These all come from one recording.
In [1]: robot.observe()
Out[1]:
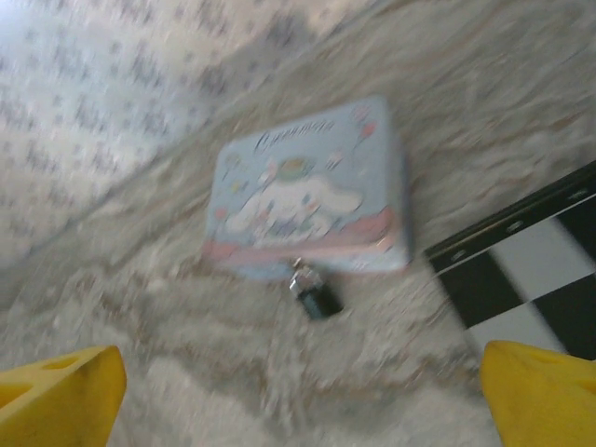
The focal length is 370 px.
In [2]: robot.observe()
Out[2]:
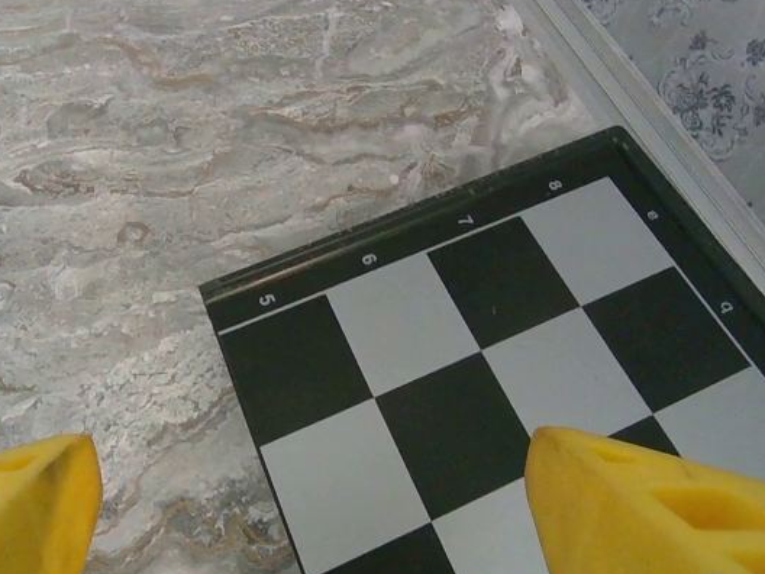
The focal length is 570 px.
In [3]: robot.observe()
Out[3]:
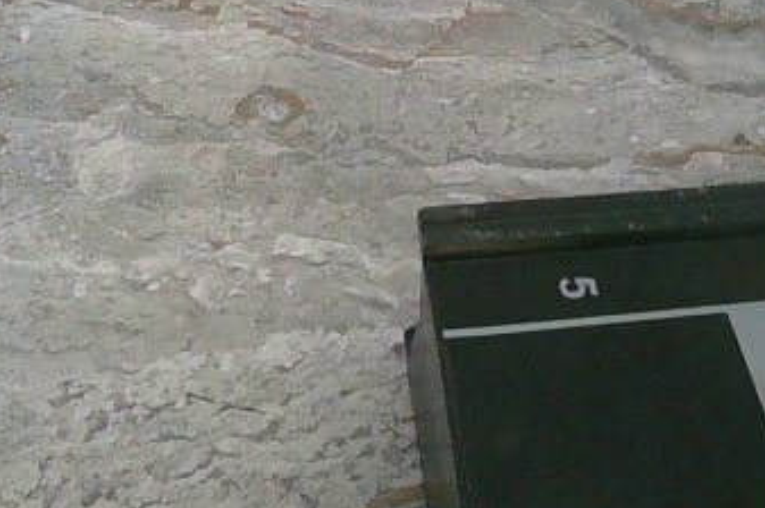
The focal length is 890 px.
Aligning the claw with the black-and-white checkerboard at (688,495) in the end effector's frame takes 35 millimeters to the right and 11 millimeters down.
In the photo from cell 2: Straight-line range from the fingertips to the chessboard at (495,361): 113 millimeters.
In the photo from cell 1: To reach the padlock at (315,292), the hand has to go right.
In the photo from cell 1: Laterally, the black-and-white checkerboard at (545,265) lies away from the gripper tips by 150 millimeters to the right.
